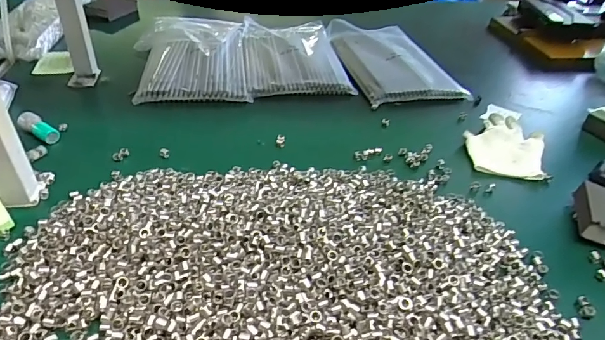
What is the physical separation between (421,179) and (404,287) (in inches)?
7.64

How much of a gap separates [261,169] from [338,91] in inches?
10.87

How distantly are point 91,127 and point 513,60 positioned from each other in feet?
2.933

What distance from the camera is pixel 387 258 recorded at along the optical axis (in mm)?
415

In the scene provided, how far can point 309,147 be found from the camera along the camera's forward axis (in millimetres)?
608

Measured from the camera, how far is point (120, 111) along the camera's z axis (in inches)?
26.34

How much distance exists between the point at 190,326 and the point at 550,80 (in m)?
0.888

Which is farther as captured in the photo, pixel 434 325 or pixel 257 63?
pixel 257 63

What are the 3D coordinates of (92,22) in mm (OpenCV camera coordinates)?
(-473, -332, 957)

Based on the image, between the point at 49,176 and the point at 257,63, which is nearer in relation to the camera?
the point at 49,176

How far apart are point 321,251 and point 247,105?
349mm

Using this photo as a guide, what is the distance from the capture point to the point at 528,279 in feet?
1.389

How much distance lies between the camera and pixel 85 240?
16.56 inches

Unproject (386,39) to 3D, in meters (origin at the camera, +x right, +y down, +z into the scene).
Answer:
(0.186, -0.289, 0.942)

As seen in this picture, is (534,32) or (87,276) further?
(534,32)

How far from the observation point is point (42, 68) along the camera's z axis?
30.25 inches

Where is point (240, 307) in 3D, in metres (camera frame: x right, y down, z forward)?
(-0.054, 0.119, 0.369)

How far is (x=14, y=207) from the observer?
472 mm

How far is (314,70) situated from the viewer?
2.546 feet

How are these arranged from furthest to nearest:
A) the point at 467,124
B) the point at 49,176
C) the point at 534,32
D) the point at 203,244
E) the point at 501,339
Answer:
the point at 534,32
the point at 467,124
the point at 49,176
the point at 203,244
the point at 501,339

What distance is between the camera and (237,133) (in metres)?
0.626

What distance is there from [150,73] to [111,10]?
357 mm

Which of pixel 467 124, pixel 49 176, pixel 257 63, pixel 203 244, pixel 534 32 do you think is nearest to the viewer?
pixel 203 244
